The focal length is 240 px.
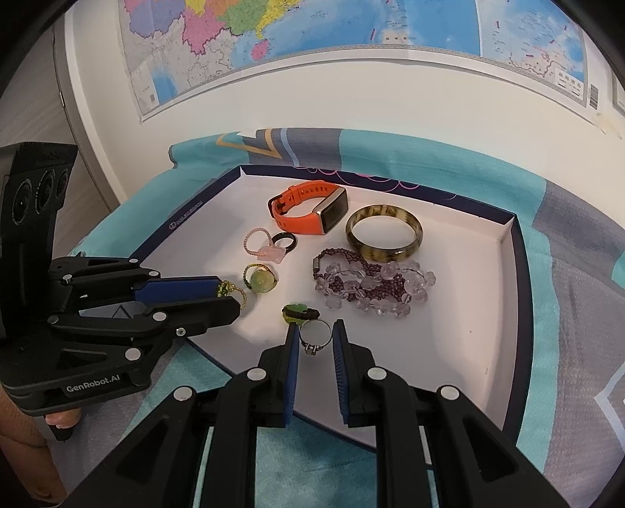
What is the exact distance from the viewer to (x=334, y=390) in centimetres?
11.5

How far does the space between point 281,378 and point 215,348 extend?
82 millimetres

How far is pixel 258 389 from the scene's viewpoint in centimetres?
7.2

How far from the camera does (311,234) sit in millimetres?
192

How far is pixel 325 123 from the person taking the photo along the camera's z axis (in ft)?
0.896

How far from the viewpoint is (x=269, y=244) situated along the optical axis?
0.645 ft

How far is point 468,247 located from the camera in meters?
0.163

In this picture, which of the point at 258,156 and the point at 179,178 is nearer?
the point at 258,156

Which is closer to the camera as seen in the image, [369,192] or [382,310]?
[382,310]

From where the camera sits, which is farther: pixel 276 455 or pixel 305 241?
pixel 305 241

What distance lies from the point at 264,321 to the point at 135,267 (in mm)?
100

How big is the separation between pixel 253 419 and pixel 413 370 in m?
0.089

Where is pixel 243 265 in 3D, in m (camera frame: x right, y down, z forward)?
(-0.056, -0.003, 0.185)

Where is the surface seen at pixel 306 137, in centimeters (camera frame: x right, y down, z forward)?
(-1.1, -17.5, 28.2)

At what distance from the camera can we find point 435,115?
197 mm

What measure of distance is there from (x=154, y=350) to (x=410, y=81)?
1.018ft

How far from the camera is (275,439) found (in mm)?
101
